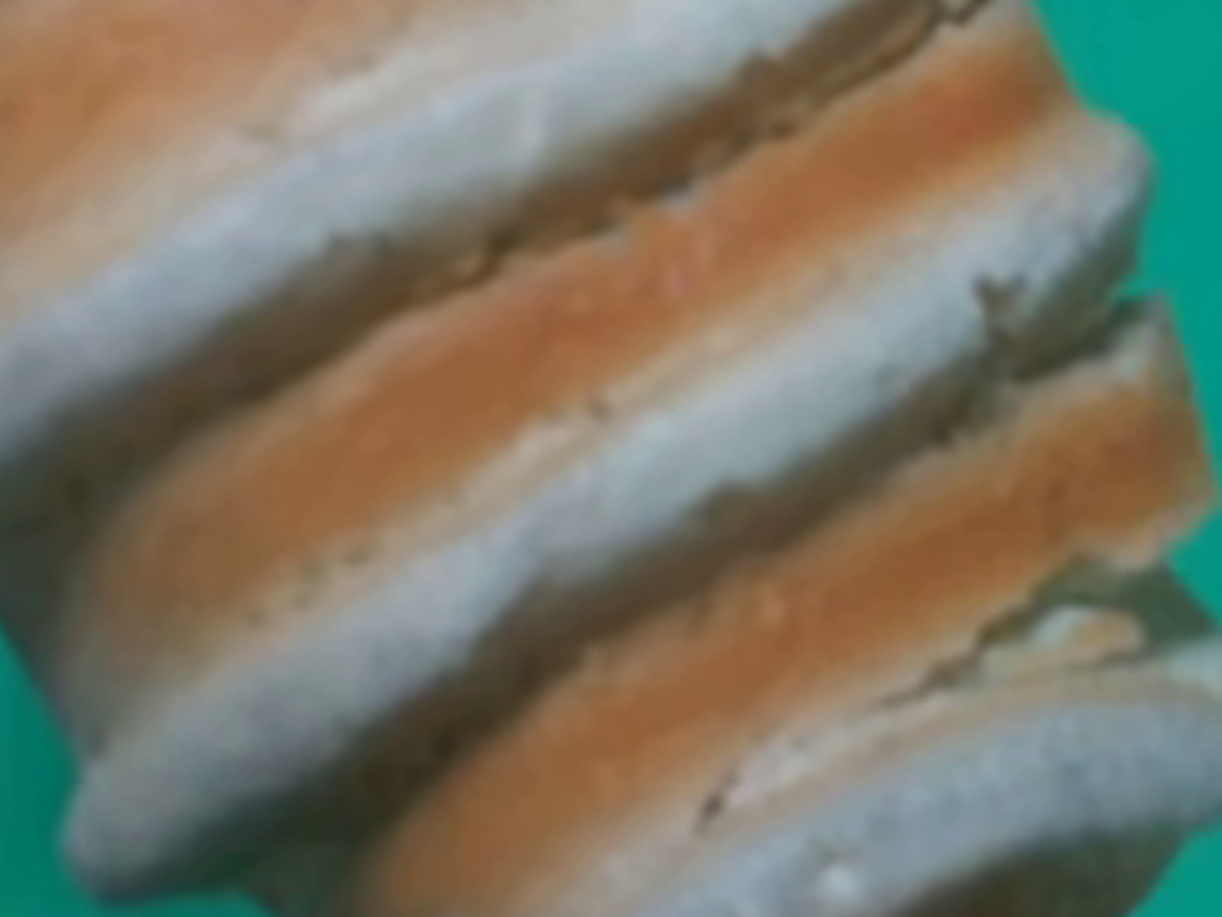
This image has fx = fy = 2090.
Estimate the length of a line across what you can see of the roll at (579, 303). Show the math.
Real size ≈ 5.5 cm
Edge pixels: (32, 668), (1026, 5)
Size in the image = sqrt((1026 - 32)^2 + (668 - 5)^2) = 1195 px
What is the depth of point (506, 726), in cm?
8.9
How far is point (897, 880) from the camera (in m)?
0.088
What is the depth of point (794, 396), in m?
0.088
